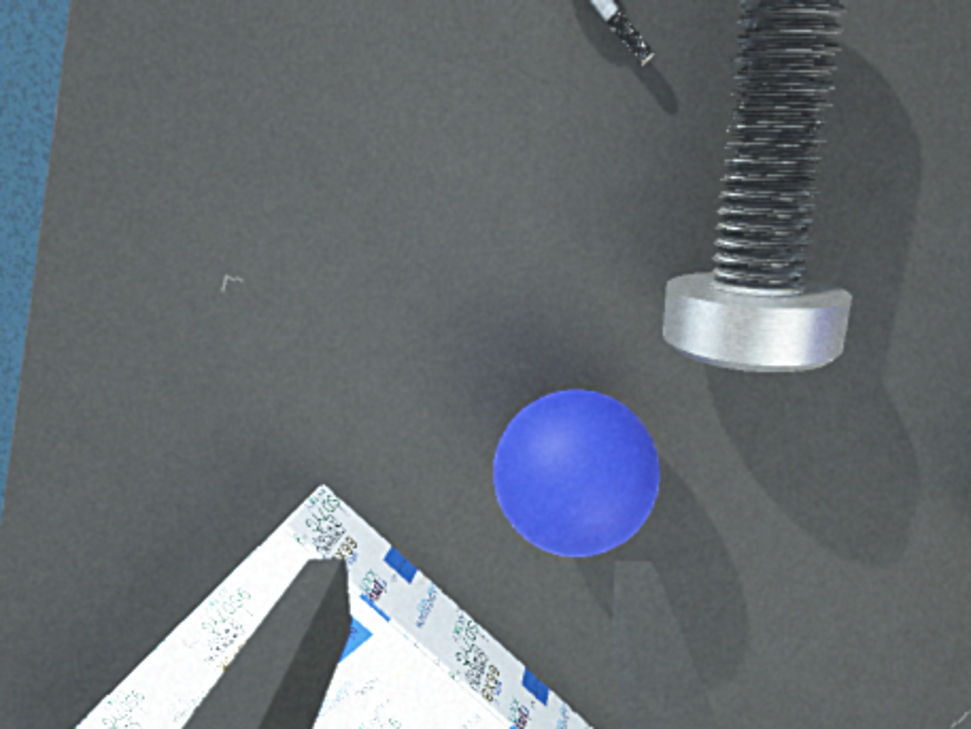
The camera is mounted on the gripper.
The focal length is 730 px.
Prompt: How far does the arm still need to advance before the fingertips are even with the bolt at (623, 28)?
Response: roughly 7.5 cm

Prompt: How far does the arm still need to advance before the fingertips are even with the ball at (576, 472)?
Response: roughly 4.4 cm

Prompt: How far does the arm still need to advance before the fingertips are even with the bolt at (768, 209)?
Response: roughly 5.1 cm

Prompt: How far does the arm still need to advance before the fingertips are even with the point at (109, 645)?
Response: roughly 10.3 cm

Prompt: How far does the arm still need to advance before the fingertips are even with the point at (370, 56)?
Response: roughly 8.8 cm

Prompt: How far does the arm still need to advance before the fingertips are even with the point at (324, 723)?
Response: roughly 6.8 cm

